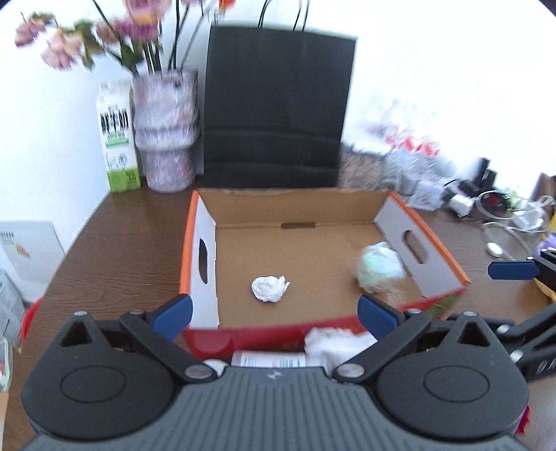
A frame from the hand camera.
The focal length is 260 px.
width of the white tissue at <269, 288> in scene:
42 mm
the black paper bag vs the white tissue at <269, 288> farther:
The black paper bag
